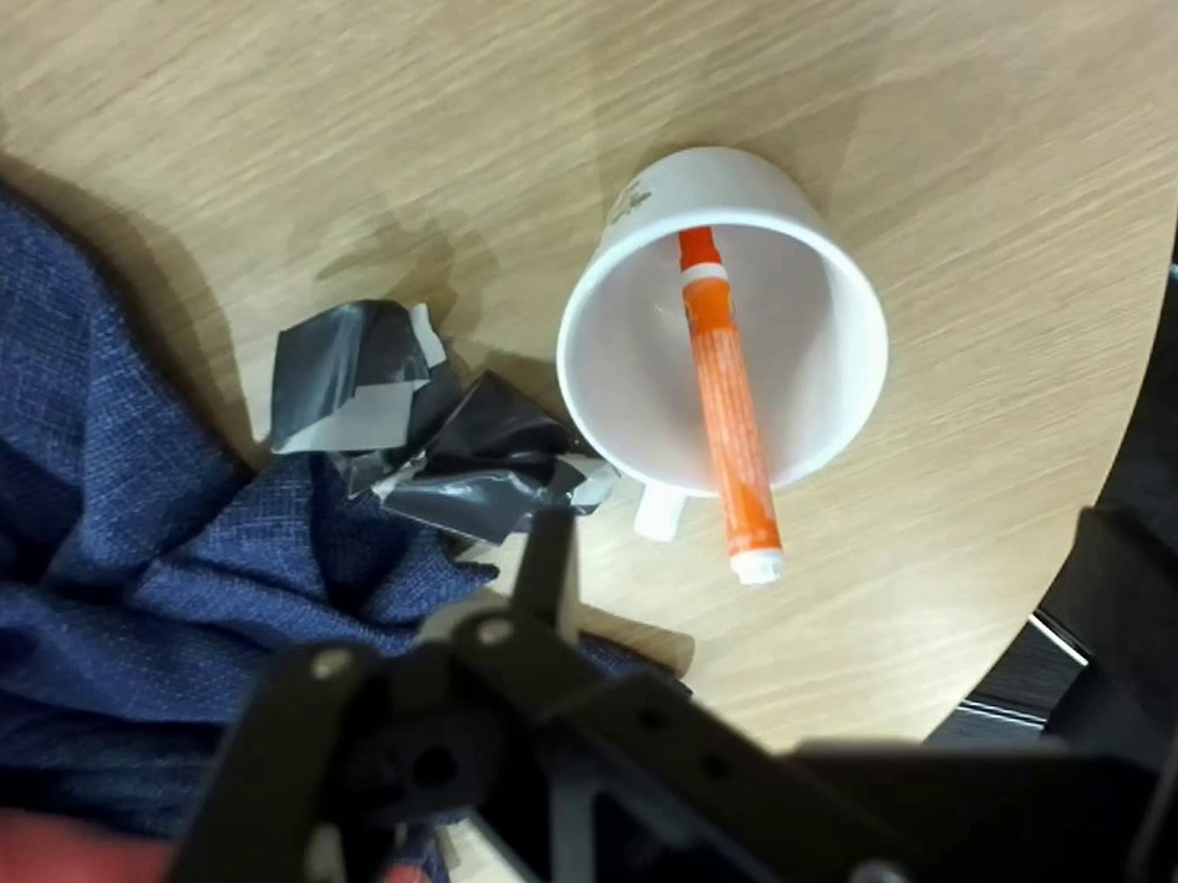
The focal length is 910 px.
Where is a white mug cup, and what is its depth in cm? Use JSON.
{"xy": [811, 320], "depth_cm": 30.0}
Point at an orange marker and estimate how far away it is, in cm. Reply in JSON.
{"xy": [706, 289], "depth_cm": 29.2}
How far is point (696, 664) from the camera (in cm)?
45.6
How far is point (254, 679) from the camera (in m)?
0.387
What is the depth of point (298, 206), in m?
0.321
